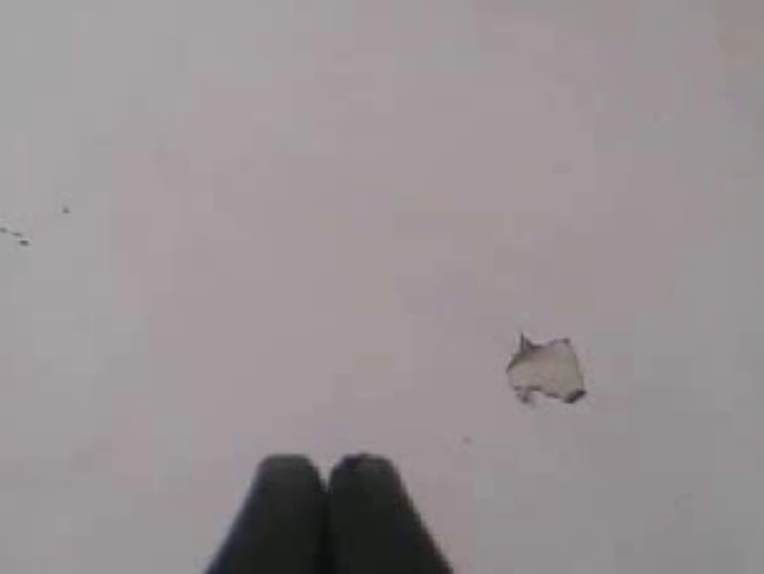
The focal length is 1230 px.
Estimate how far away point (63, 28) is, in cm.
38.8
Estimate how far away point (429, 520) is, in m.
0.278
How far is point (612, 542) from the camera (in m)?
0.284
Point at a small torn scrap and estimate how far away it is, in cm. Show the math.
Location: (544, 367)
Edges: (507, 368), (579, 368)
Size in the image = 579 - 507 = 72 px
Actual size ≈ 2.0 cm
Distance = focal length × actual size / size in the image = 1230 × 2.0 / 72 = 34.2 cm
